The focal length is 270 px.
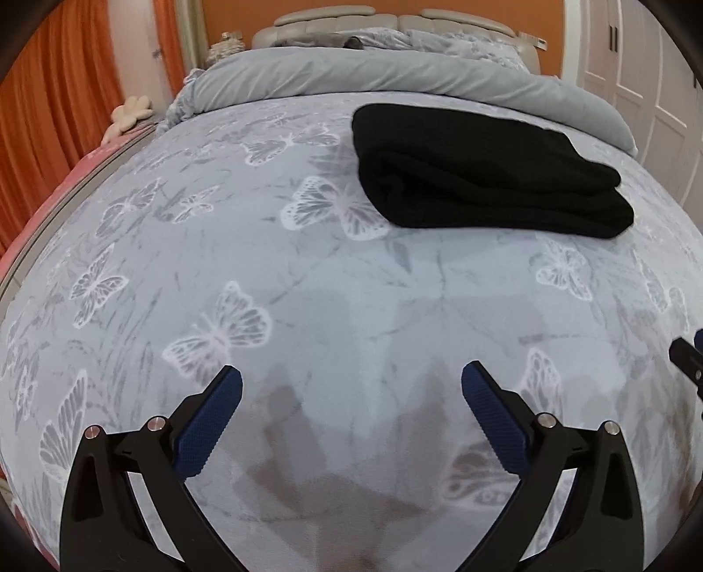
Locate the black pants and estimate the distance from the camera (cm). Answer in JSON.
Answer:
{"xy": [483, 185], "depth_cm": 17.7}

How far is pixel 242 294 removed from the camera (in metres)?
0.170

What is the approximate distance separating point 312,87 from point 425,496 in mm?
922

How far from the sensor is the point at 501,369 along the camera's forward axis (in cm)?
12.4

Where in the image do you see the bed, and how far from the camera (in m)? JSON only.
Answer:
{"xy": [308, 308], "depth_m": 0.160}

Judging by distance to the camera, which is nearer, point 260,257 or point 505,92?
point 260,257

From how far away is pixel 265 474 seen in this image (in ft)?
0.324

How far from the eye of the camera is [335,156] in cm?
30.3

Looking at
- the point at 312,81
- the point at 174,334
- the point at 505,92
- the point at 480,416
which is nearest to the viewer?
the point at 480,416

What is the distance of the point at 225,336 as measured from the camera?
0.149 meters

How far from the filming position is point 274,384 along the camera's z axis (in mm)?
129

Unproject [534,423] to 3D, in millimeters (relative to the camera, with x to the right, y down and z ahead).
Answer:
(57, 43, 62)

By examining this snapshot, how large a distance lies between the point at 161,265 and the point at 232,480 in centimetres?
18.6

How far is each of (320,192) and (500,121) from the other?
233mm

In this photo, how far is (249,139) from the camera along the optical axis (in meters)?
0.392

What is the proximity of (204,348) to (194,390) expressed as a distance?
0.027 meters

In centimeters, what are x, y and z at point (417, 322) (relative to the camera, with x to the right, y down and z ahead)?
(3.8, 2.1, 14.8)

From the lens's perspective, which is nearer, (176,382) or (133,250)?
(176,382)

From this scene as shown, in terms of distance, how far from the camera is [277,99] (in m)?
0.674
